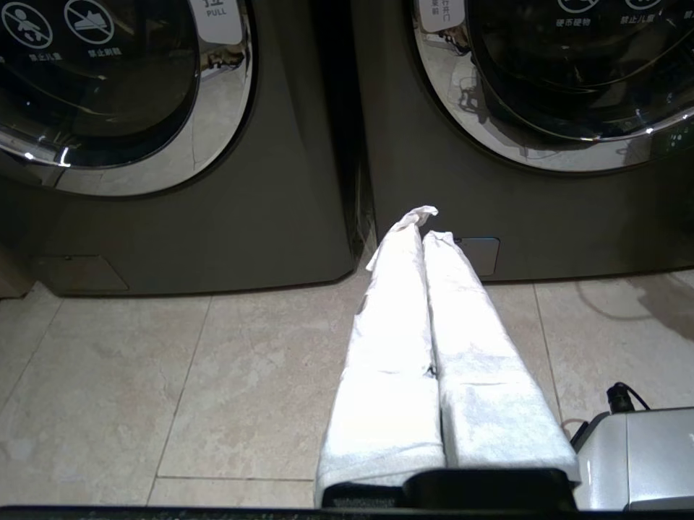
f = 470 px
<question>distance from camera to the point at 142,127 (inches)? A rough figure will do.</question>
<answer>28</answer>
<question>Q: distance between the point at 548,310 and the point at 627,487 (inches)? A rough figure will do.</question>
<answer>18</answer>
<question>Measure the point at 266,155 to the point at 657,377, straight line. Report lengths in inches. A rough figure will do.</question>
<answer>30</answer>
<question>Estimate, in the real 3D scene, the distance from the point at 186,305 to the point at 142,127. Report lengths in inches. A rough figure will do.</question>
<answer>17</answer>
